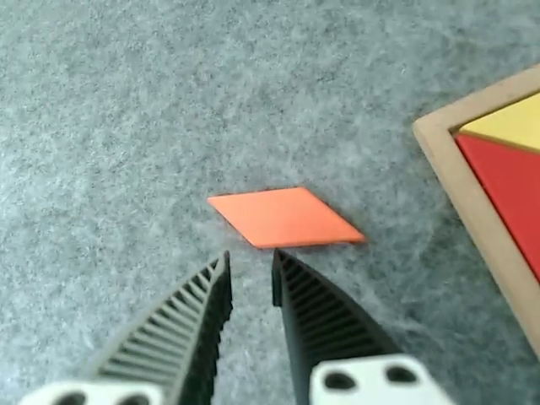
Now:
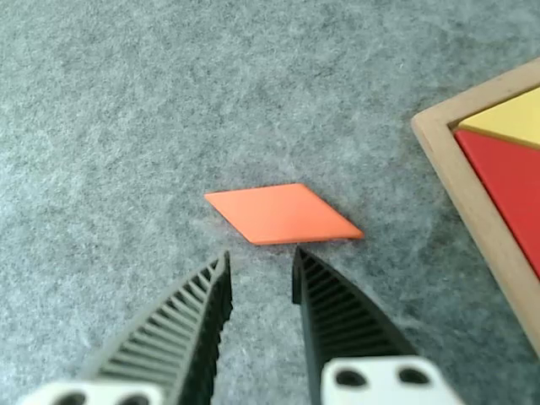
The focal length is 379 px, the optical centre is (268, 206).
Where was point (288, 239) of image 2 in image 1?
[290, 242]
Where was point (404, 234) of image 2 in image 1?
[406, 238]
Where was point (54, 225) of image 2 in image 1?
[58, 228]
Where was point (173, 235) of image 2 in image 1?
[176, 238]
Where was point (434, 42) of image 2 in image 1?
[436, 48]
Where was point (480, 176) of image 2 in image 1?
[481, 181]
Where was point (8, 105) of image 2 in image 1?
[13, 108]
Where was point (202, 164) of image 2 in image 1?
[206, 167]
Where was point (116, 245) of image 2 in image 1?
[119, 248]
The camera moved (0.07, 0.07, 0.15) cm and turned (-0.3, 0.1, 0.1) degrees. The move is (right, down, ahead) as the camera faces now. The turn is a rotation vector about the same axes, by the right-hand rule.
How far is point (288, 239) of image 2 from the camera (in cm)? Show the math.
Match in image 1: (290, 242)
Lens distortion: small
With the camera's turn undone = (290, 242) rotated by (0.3, -0.1, -0.1) degrees = (289, 240)
Parallax in x = 289 - 288 = 1 px, too small to triangulate
Depth ≈ 15.6 cm
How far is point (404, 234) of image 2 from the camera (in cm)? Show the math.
Match in image 1: (406, 238)
Lens distortion: small
With the camera's turn undone = (406, 238) rotated by (0.3, -0.1, -0.1) degrees = (405, 236)
Parallax in y = 236 - 234 = 2 px, too small to triangulate
Depth ≈ 14.9 cm
